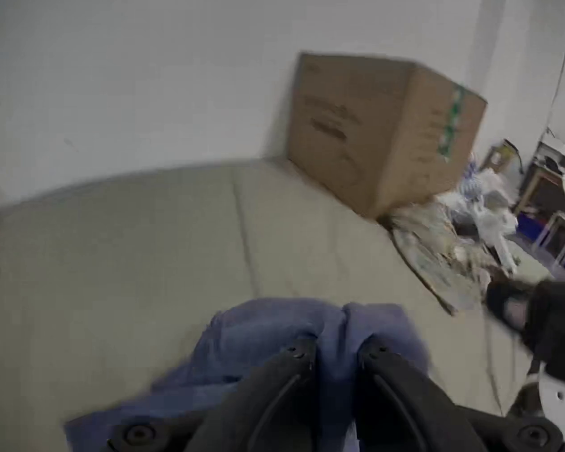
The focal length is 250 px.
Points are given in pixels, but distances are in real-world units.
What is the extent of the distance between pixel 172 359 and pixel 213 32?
97.3 cm

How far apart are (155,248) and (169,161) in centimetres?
51.9

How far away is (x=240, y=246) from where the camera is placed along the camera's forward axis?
1.927 feet

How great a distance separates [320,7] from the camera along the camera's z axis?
805mm

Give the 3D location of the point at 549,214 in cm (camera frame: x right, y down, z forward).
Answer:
(254.3, -11.2, 151.5)

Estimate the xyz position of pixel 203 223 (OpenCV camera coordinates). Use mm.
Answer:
(-207, -6, 650)

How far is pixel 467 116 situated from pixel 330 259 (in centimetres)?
71.4

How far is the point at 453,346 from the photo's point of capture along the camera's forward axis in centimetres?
36.9

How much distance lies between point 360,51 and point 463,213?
35.12 inches

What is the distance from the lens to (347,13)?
85.5 centimetres

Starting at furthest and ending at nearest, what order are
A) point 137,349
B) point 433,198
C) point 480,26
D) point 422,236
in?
point 480,26
point 433,198
point 422,236
point 137,349

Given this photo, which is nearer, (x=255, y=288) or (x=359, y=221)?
(x=255, y=288)

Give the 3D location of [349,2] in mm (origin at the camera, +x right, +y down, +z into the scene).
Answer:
(234, -998, 818)

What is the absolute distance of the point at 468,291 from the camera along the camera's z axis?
460mm

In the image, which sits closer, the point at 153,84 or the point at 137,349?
the point at 137,349

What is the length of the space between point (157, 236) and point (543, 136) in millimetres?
3140

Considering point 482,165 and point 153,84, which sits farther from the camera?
point 482,165

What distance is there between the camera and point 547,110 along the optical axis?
1366 mm

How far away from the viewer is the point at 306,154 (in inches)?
39.49

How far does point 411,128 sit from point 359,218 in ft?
1.02

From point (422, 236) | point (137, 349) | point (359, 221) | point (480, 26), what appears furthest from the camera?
point (480, 26)

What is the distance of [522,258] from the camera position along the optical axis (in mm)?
599

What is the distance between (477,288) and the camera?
18.18 inches
